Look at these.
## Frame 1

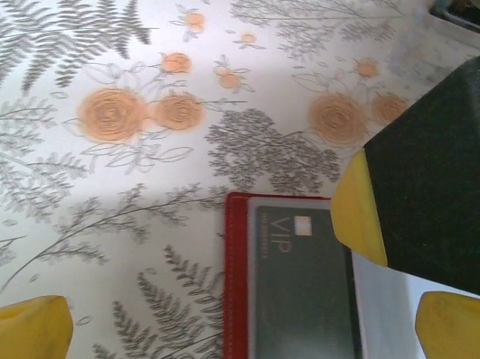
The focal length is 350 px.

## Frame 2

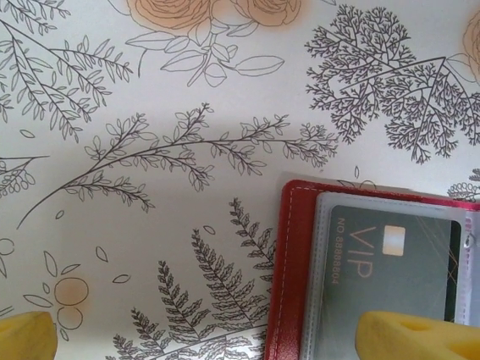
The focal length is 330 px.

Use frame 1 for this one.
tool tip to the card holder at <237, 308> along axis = 6 centimetres
